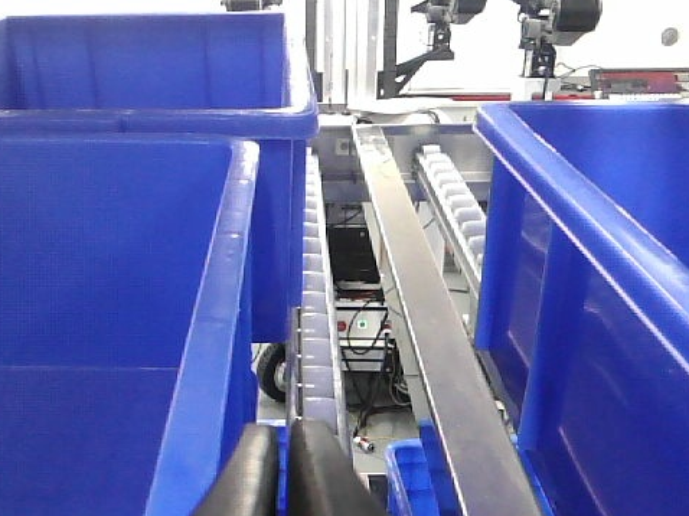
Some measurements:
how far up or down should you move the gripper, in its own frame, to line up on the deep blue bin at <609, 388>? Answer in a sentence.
Move the gripper 3.3 inches down.
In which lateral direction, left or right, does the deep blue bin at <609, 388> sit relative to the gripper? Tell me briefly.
Right, as far as I can tell.
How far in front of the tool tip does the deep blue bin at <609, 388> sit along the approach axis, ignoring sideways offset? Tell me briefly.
Close to 6.8 inches.
